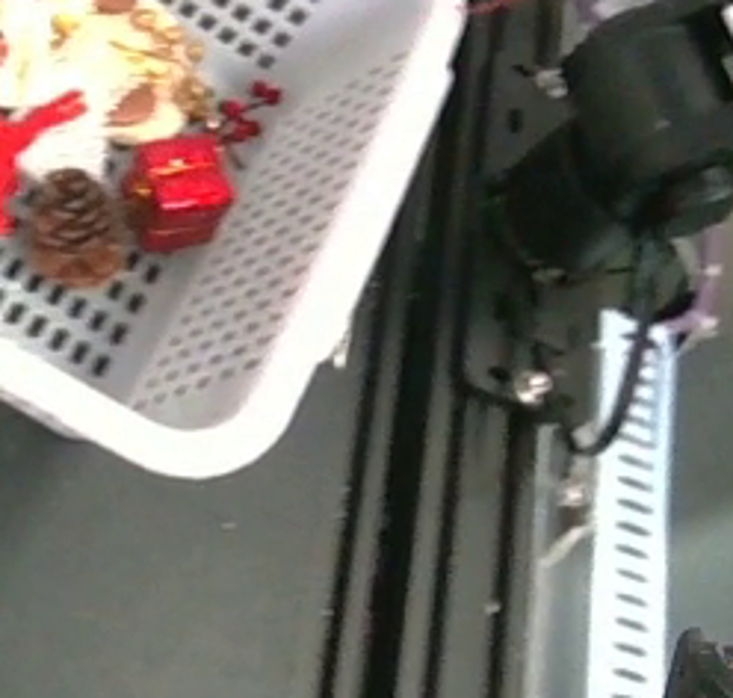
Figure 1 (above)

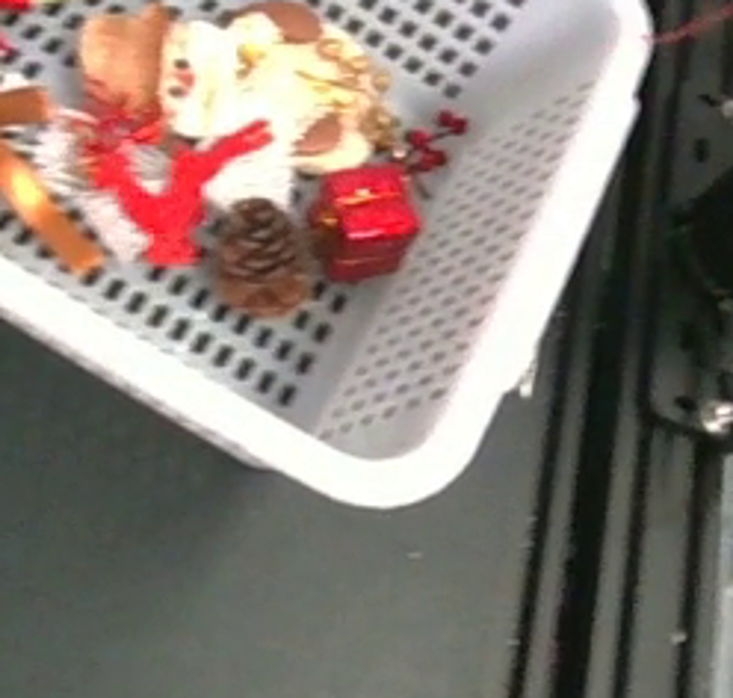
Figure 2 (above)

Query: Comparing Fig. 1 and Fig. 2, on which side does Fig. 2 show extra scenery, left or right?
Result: left
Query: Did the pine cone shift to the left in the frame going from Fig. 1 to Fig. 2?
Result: no
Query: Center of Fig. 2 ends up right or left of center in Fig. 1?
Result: left
